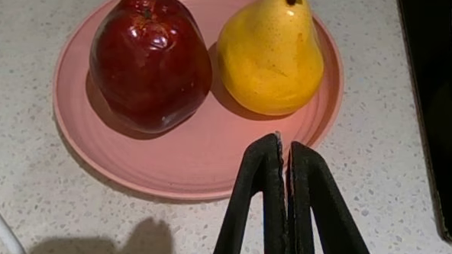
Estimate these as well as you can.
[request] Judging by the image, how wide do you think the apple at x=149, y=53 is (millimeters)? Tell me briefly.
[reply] The apple at x=149, y=53 has a width of 65 mm.
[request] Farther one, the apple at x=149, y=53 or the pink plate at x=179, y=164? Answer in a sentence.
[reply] Ranking the apple at x=149, y=53 and the pink plate at x=179, y=164 by depth, the farther comes out as the pink plate.
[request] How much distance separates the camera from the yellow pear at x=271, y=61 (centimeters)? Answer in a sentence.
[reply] Relative to the camera, the yellow pear at x=271, y=61 sits at a depth of 29.0 cm.
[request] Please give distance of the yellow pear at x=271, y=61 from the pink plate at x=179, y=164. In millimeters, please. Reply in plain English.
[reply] Straight-line distance, the yellow pear at x=271, y=61 to the pink plate at x=179, y=164: 85 mm.
